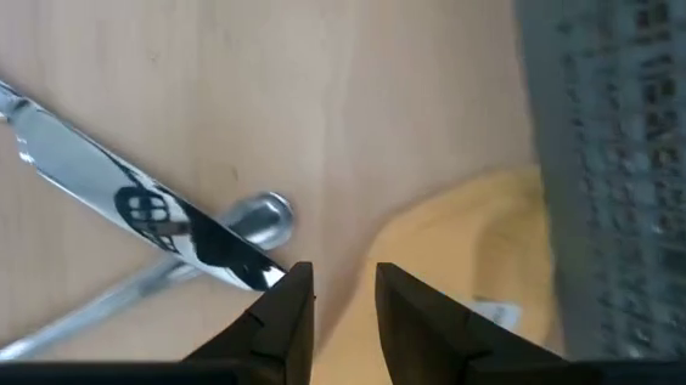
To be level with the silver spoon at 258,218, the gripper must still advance 5 centimetres.
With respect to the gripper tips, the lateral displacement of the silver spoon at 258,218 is 3 centimetres to the left.
